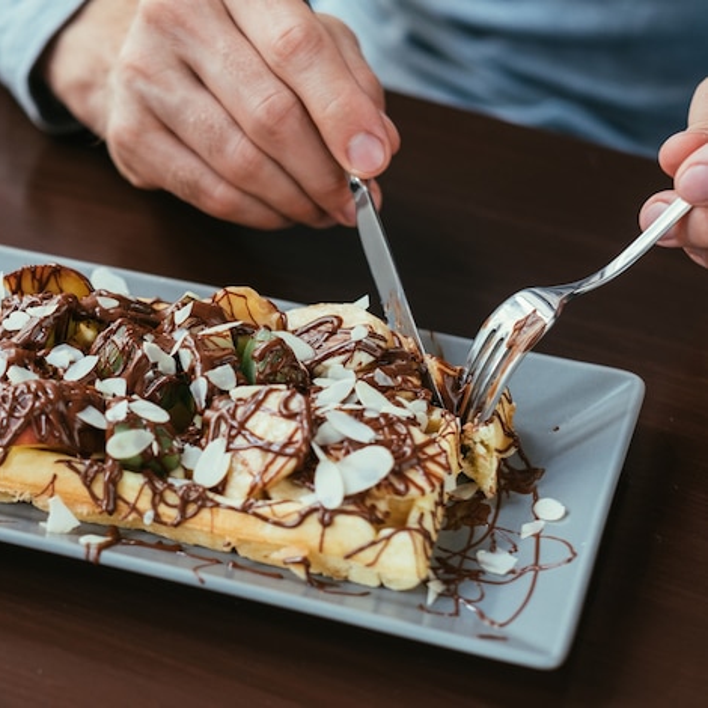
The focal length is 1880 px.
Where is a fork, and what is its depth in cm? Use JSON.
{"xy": [535, 323], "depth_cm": 72.6}
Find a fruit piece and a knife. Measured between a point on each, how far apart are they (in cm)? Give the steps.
Fruit piece: pixel (47, 280), depth ≈ 76.9 cm
Knife: pixel (387, 271), depth ≈ 79.0 cm
Offset across the image ≈ 14.1 cm
Depth offset = 79.0 - 76.9 = 2.1 cm
Distance = √(offset across the image² + depth offset²) = √(14.1² + 2.1²) = 14.3 cm
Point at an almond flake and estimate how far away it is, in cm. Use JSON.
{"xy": [365, 467], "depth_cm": 66.7}
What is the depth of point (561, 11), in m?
0.960
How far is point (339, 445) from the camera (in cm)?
67.7
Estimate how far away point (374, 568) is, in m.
0.658
